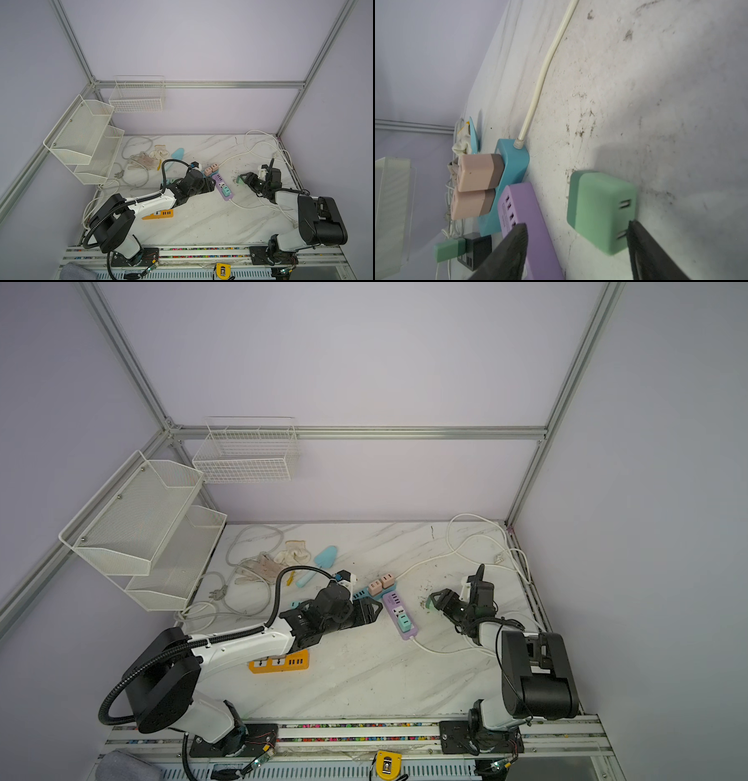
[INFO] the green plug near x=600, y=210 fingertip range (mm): 22
